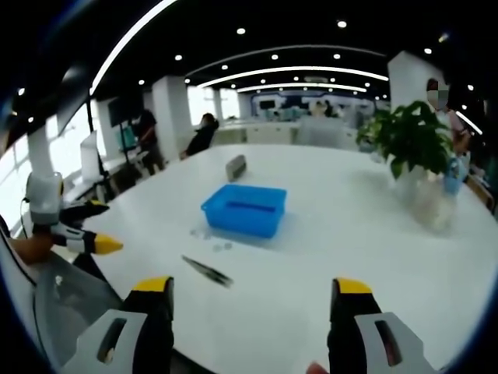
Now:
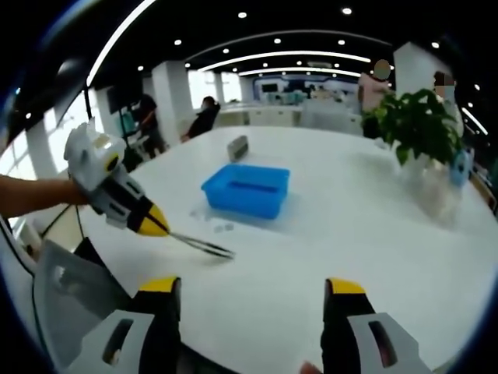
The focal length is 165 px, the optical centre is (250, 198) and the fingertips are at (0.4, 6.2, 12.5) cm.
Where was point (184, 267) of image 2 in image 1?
[182, 283]
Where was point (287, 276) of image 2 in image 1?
[285, 292]
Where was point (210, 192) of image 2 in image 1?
[209, 212]
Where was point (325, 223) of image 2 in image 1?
[321, 239]
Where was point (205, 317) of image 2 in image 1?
[205, 331]
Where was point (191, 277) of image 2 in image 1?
[190, 294]
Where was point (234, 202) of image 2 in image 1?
[233, 221]
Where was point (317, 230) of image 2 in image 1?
[313, 246]
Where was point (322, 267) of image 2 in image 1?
[319, 282]
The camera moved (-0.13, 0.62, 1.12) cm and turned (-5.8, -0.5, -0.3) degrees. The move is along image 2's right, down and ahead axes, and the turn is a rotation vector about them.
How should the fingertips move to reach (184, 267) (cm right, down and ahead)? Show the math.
In image 1: (182, 283)
Lens distortion: too large to triangulate
Depth: about 24.2 cm
Right of the camera: about -11.1 cm
Down from the camera: about 11.5 cm
Offset = (right, down, depth) - fingertips = (-11.1, 11.5, 24.2) - (0.4, 6.2, 12.5) = (-11.5, 5.3, 11.7) cm
Between the fingers? no
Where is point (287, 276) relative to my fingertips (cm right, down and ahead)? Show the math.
In image 1: (285, 292)
Lens distortion: too large to triangulate
Depth: about 21.7 cm
Right of the camera: about 5.4 cm
Down from the camera: about 11.4 cm
Offset = (right, down, depth) - fingertips = (5.4, 11.4, 21.7) - (0.4, 6.2, 12.5) = (5.0, 5.2, 9.2) cm
Between the fingers? no
